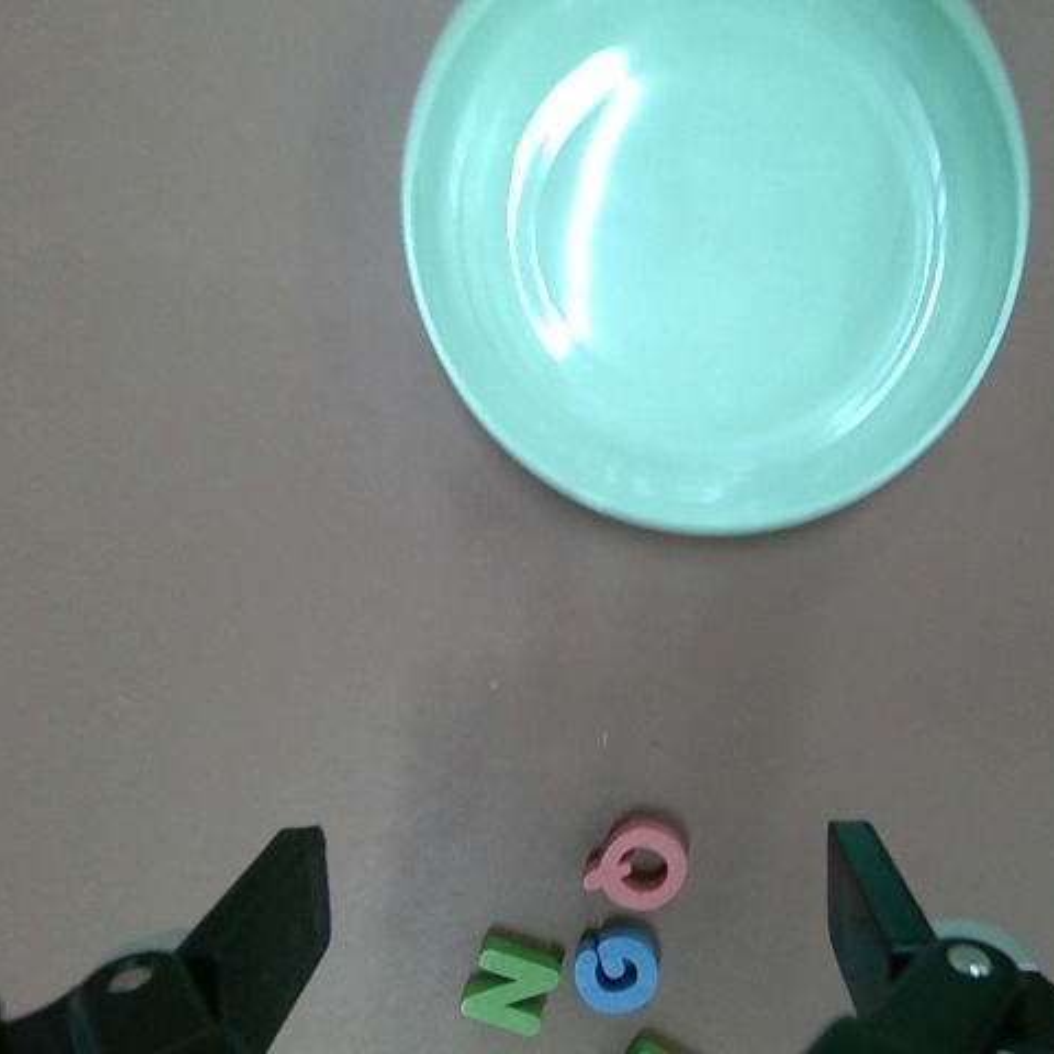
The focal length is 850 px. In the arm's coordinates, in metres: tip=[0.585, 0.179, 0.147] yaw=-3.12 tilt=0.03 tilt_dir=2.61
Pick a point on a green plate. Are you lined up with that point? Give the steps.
Green plate: at (716, 242)
Where the gripper would land: (589, 644)
Error right in the image ≈ 0.047 m
Error up in the image ≈ 0.139 m
Image right, in the arm's axes = (cos(yaw), sin(yaw)) = (cos(-3.12), sin(-3.12)) = (-1.000, -0.022)
Image up, in the arm's axes = (-sin(yaw), cos(yaw)) = (0.022, -1.000)
Move = error right × image right + error up × image up = 0.047 × (-1.000, -0.022) + 0.139 × (0.022, -1.000) = (-0.044, -0.140) m
Goal = tip + move = (0.585, 0.179) + (-0.044, -0.140) = (0.541, 0.039) m
Length of the move = √((-0.044)² + (-0.140)²) = 0.147 m
Lined up (within 0.02 m)? 0.147 ≥ 0.02, so no
